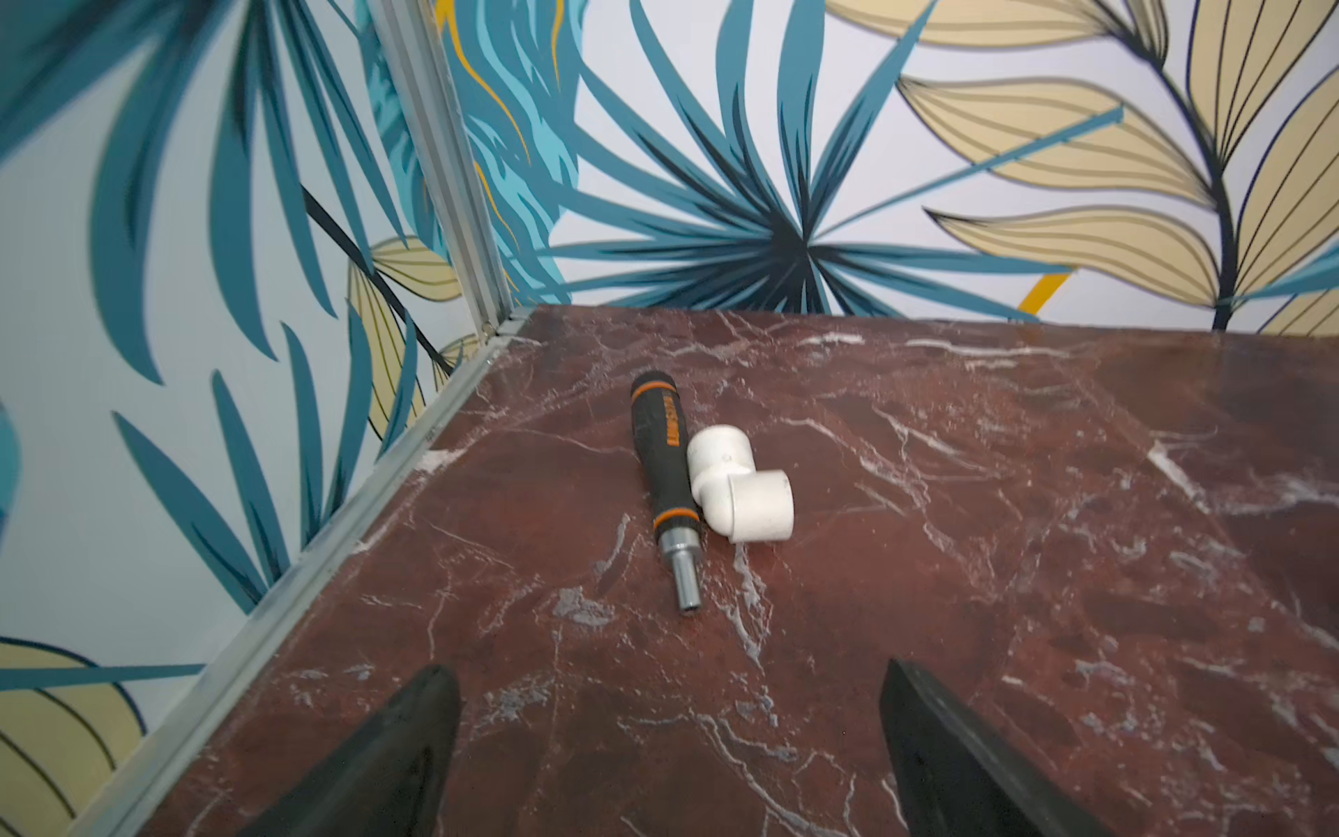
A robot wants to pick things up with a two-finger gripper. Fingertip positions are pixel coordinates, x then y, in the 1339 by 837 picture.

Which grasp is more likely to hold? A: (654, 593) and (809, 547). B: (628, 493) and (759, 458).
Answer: B

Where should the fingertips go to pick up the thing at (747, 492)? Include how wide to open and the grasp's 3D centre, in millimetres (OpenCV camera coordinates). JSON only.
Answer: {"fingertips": [[628, 499], [756, 457]], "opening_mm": 82, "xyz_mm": [16, 35, 279]}

